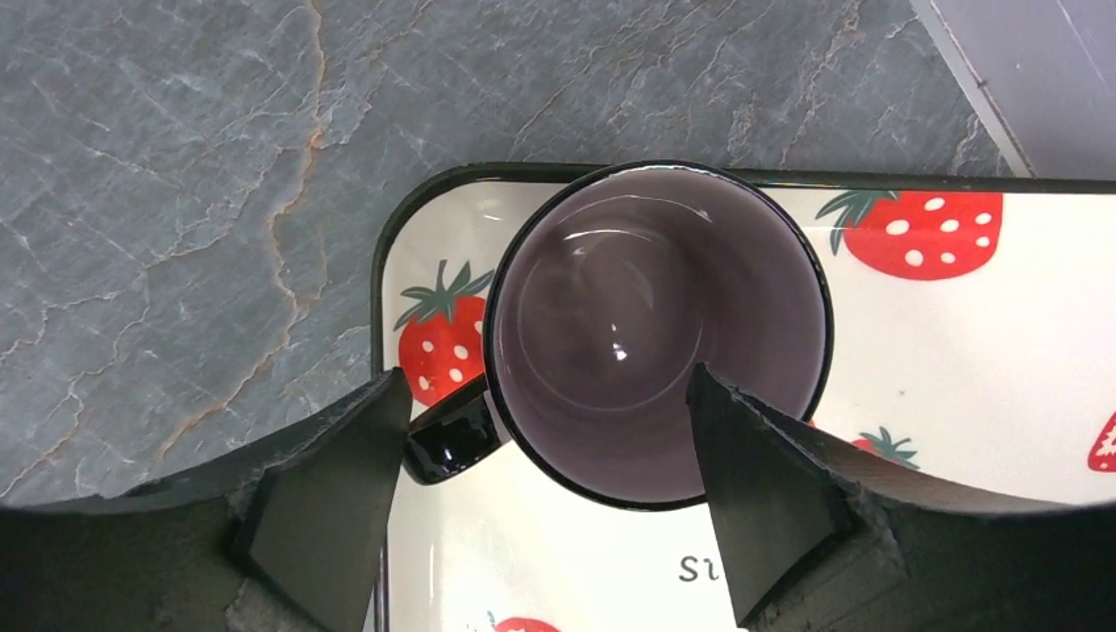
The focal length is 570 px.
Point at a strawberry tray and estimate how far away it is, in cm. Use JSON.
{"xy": [970, 262], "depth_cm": 23.8}
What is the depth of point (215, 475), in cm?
8.0
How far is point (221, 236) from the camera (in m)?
0.220
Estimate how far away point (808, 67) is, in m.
0.232
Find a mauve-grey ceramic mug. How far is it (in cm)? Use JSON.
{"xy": [661, 277], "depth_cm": 21.5}
